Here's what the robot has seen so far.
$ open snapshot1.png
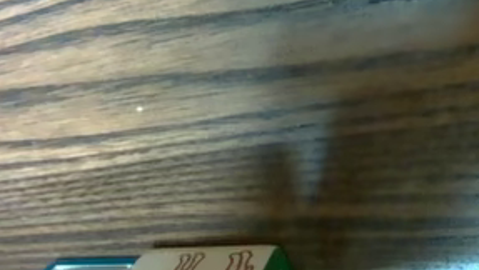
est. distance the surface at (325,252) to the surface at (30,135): 0.06 m
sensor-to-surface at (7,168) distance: 0.12 m
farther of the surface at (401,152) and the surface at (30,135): The surface at (30,135)
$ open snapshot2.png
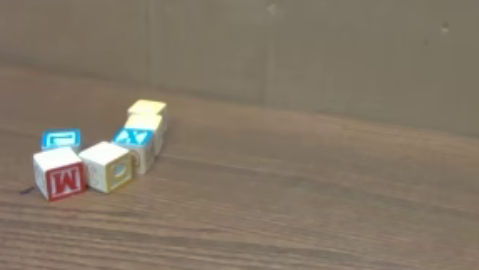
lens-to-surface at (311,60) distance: 0.61 m
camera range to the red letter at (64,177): 0.46 m
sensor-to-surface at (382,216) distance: 0.45 m
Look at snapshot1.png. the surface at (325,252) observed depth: 0.10 m
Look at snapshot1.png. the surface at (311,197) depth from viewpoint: 0.09 m
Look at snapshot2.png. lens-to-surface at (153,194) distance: 0.47 m
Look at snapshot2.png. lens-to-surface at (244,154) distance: 0.54 m
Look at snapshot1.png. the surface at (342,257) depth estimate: 0.10 m
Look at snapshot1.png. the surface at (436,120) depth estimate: 0.08 m
